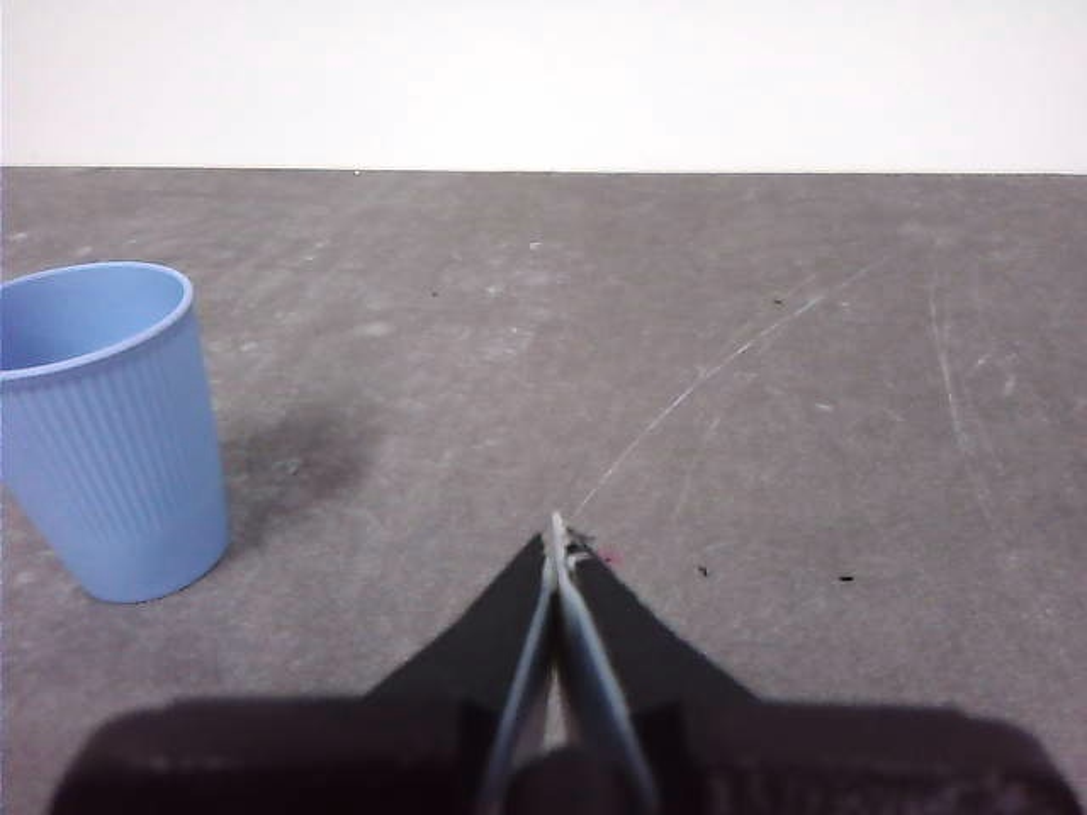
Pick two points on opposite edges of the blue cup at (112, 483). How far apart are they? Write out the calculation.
Actual span ≈ 12.3 cm
Edge pixels: (81, 265), (129, 601)
Apparent span = √((129 − 81)² + (601 − 265)²) = 339 px
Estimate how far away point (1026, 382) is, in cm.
39.7
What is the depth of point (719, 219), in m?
0.61
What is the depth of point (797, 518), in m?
0.32
